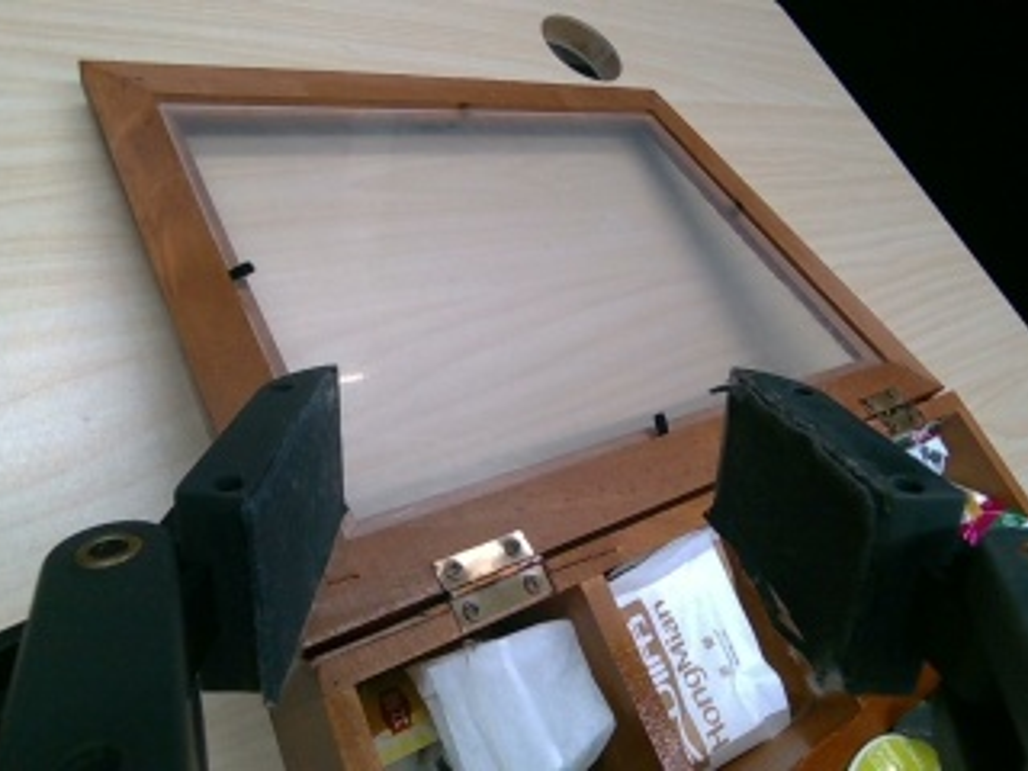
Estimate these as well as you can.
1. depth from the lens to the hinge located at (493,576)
14.9 centimeters.
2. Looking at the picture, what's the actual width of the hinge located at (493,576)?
1.5 centimeters.
